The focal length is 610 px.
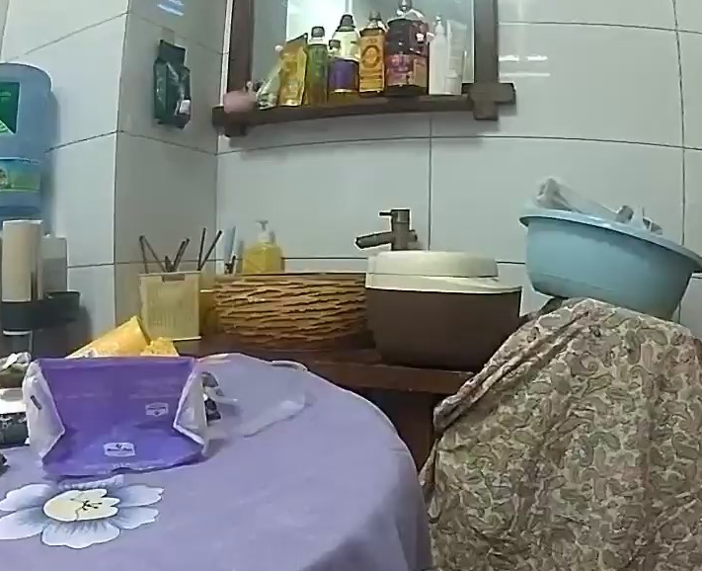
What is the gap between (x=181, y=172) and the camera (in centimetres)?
148.3

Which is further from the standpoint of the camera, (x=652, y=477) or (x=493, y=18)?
(x=493, y=18)

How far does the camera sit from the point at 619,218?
3.177 ft

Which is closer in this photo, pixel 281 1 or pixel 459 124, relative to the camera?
pixel 459 124

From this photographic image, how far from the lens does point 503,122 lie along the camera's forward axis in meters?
1.362

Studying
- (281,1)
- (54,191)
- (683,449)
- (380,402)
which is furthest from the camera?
(281,1)

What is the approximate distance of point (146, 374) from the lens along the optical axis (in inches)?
19.64

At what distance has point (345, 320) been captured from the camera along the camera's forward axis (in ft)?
3.657

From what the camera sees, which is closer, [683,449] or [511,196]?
[683,449]

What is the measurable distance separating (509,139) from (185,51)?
32.23 inches

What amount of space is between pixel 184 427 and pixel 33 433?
0.440 feet

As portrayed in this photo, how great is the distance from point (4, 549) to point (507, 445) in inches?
29.65

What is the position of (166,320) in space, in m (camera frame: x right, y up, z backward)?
(-0.411, -0.068, -1.314)

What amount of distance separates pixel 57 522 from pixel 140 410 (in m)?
0.148

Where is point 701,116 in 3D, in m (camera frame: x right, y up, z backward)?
(0.781, 0.427, -1.194)

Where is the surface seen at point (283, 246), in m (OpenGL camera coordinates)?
(-0.171, 0.103, -1.560)

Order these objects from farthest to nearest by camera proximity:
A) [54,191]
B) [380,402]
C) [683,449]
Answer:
[54,191] > [380,402] > [683,449]

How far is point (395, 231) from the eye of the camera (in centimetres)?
135.7

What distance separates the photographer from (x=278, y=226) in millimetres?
1565

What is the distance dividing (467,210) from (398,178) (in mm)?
185

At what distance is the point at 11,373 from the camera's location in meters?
0.523

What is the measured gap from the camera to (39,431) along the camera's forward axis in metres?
0.433

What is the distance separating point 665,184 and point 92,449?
4.121ft
